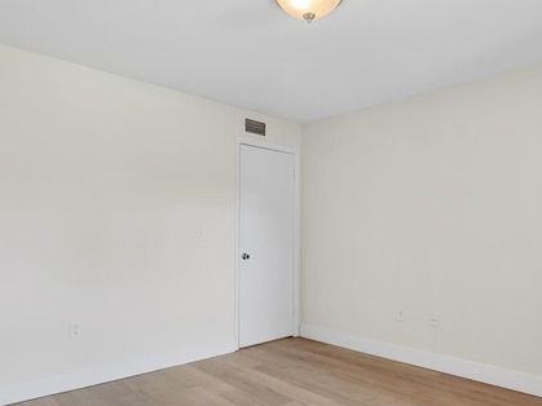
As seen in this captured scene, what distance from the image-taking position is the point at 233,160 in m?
4.38

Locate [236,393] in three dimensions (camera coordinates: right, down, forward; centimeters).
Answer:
(-27, 148, 310)

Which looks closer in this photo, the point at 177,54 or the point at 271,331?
the point at 177,54

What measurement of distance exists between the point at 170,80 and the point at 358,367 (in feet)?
10.4

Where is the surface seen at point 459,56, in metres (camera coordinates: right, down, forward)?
(1.44, -1.11, 3.11)

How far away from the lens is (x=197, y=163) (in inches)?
160

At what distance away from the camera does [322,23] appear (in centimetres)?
265

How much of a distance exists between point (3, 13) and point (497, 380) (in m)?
4.49

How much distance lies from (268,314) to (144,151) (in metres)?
2.31

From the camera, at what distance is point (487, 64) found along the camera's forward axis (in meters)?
3.26

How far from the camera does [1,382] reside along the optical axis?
2829mm

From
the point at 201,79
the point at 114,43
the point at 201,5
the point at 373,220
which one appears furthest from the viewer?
the point at 373,220

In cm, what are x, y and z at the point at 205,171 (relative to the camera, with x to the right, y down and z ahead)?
(-67, -32, 413)

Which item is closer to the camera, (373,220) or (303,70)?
(303,70)

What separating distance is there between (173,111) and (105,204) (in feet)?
3.70

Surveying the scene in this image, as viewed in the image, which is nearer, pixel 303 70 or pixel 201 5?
pixel 201 5

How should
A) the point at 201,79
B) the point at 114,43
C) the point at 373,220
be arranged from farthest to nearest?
the point at 373,220 > the point at 201,79 > the point at 114,43

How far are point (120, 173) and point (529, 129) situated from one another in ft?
11.2

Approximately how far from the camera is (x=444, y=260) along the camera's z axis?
374cm

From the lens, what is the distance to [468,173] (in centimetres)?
362

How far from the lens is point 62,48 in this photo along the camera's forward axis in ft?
9.94

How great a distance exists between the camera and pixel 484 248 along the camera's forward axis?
3.49 metres

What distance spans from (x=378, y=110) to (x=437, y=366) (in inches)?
103
